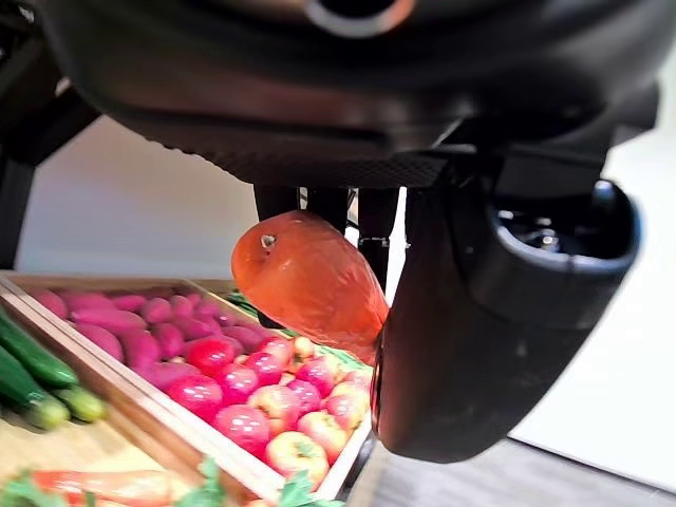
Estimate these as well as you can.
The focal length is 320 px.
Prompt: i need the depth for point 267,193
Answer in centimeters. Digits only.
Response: 11.6

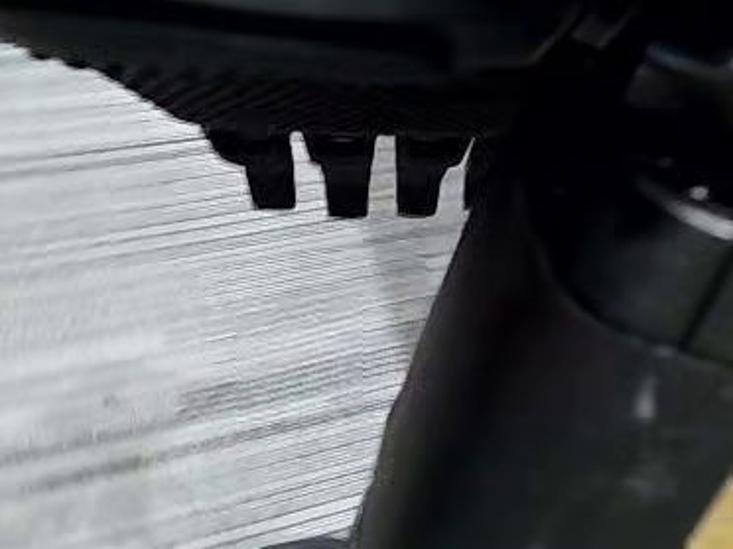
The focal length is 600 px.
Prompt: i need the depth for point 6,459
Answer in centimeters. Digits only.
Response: 56.4

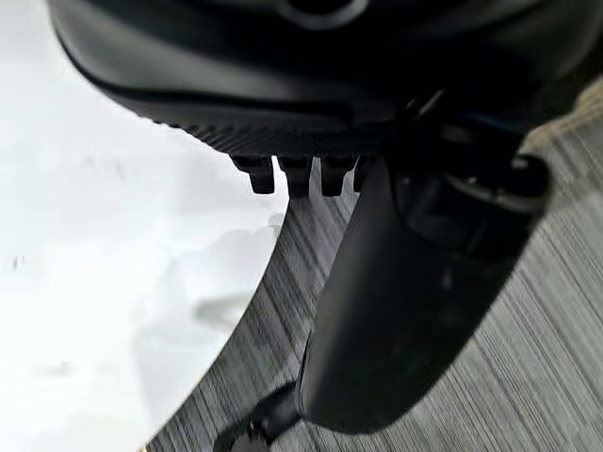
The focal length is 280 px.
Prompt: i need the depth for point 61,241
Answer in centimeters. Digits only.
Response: 22.0

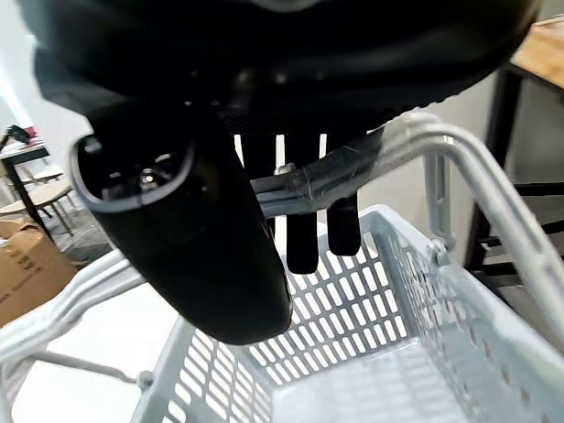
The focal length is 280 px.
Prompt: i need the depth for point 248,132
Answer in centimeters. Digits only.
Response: 7.7

